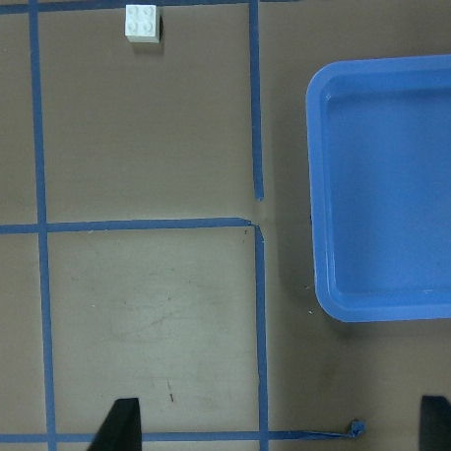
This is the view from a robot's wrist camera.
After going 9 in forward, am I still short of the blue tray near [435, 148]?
yes
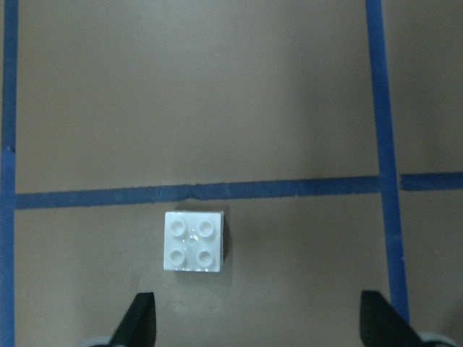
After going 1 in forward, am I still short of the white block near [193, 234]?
yes
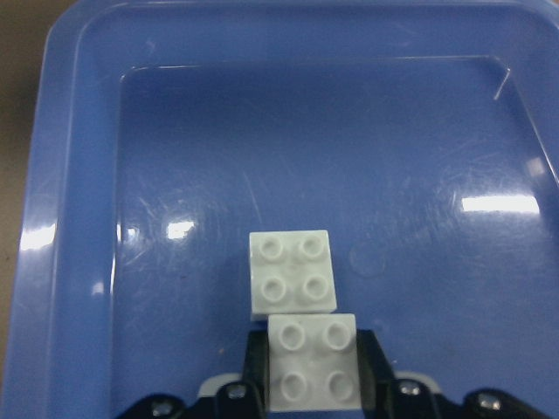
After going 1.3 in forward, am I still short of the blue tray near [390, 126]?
yes
